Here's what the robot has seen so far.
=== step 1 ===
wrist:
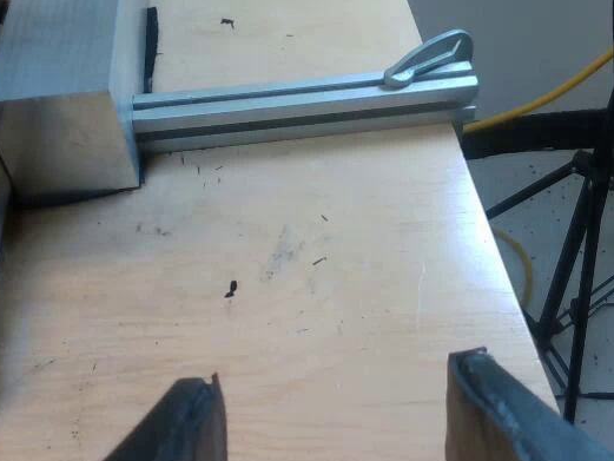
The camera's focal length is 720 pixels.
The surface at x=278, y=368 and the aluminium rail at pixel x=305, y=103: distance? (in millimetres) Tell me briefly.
About 194 mm.
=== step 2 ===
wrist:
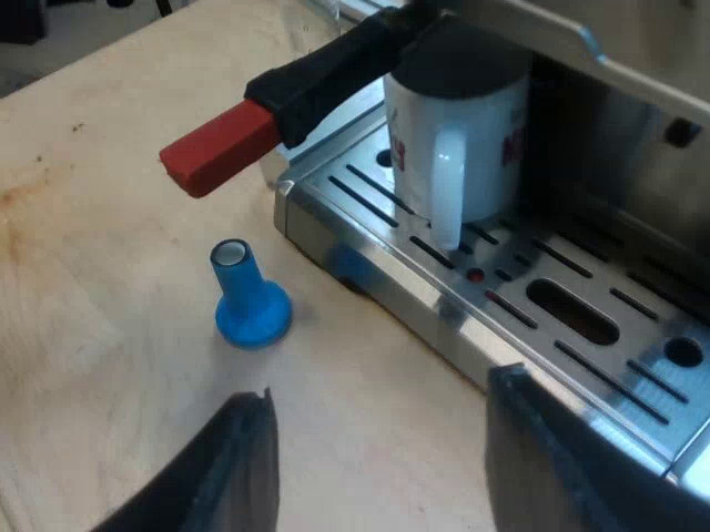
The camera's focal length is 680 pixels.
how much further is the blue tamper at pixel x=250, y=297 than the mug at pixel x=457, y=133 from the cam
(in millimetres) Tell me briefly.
I'd say 75 mm.
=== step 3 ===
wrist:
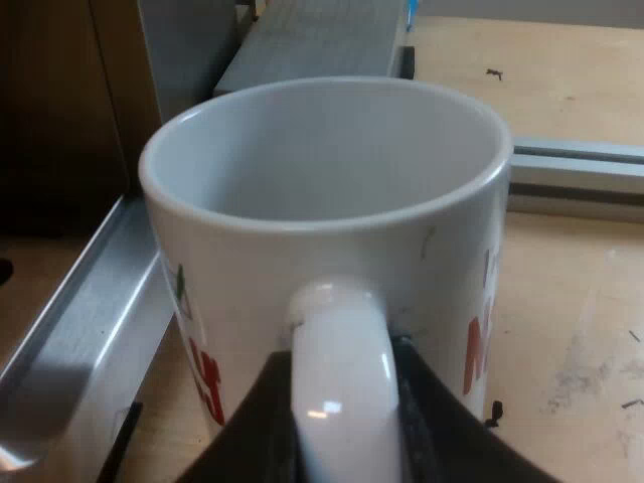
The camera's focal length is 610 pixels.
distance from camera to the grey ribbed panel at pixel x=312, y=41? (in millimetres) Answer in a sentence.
The grey ribbed panel at pixel x=312, y=41 sits about 317 mm away.
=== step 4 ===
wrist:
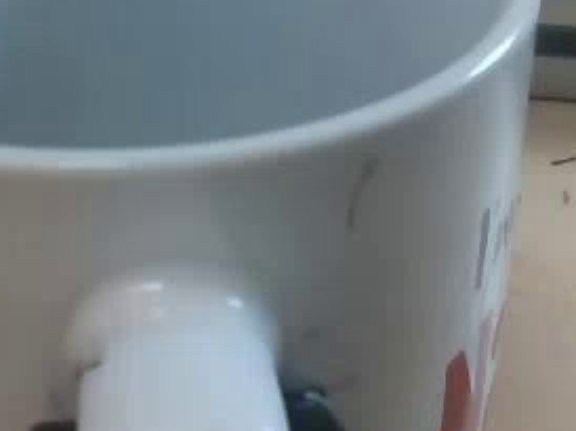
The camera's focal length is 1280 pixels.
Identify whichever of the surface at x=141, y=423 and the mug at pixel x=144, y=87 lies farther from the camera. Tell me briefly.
The mug at pixel x=144, y=87 sits farther back.
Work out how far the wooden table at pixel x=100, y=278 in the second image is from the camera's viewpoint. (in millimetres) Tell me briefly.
About 497 mm from the camera.
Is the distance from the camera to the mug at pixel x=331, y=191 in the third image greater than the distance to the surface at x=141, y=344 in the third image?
no
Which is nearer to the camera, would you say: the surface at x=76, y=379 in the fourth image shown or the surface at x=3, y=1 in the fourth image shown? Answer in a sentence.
The nearer one is the surface at x=76, y=379 in the fourth image shown.
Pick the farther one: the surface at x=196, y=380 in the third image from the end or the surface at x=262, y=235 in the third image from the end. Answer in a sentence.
I'd go with the surface at x=262, y=235 in the third image from the end.
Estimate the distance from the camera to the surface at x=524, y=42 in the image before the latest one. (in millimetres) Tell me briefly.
Looks like 504 mm.
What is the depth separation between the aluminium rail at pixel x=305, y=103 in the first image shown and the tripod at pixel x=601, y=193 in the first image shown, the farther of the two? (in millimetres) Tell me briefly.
411 mm farther.
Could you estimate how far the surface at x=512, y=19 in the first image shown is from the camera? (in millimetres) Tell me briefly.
Approximately 1299 mm.
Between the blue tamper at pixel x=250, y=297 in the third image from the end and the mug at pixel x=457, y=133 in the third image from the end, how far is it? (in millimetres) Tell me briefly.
Looks like 165 mm.
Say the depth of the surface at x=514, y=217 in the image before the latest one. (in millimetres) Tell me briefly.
About 334 mm from the camera.
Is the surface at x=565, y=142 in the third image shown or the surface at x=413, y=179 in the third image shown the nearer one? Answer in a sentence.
The closer one is the surface at x=413, y=179 in the third image shown.
